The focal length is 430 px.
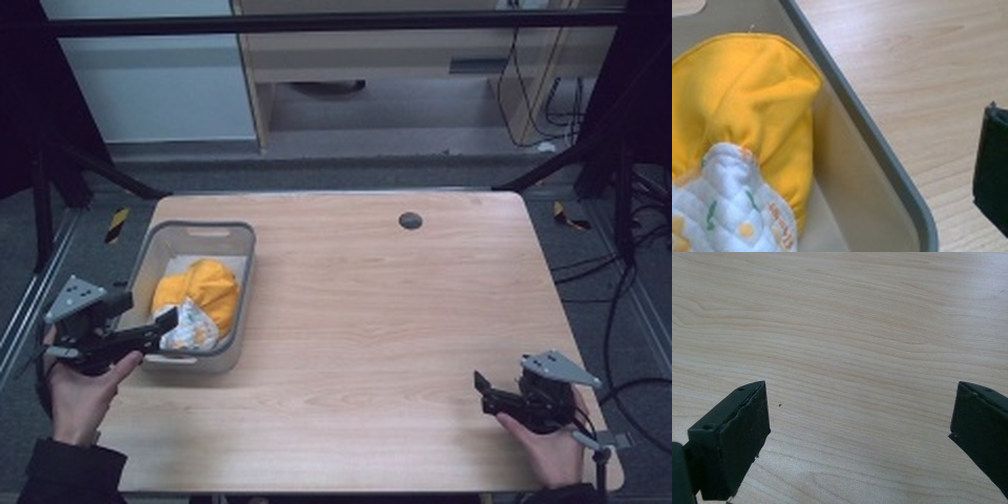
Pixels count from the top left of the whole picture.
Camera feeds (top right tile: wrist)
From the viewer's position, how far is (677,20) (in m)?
0.326

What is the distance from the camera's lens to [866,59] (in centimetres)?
42.4

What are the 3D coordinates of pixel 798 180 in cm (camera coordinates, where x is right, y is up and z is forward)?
(-2.6, -3.3, 25.5)

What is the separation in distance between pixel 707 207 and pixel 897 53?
0.949 feet

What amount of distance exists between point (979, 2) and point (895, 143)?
10.72 inches

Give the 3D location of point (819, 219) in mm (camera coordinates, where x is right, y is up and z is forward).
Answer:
(-15, -63, 291)

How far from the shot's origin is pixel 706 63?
23.7cm

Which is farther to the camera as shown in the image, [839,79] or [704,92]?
[839,79]

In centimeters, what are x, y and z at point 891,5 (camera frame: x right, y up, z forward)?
(5.8, 14.0, 50.0)

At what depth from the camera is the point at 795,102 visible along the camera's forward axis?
24.0 cm

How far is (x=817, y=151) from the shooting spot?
297 mm

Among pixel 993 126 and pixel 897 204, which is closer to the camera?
pixel 993 126

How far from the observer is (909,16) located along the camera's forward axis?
1.608 ft

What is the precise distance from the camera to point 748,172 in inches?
8.10

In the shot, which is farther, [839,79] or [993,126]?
[839,79]

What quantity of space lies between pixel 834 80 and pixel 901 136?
12.1 cm

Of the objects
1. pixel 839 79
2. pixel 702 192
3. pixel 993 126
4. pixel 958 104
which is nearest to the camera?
pixel 993 126

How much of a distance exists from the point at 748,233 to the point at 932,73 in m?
0.291

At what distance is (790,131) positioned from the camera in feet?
0.798

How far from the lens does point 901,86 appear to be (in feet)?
1.339

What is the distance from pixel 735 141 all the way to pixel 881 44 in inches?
10.75

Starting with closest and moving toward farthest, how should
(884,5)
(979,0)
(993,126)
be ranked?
(993,126) → (884,5) → (979,0)

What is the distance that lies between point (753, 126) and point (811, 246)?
0.106 m
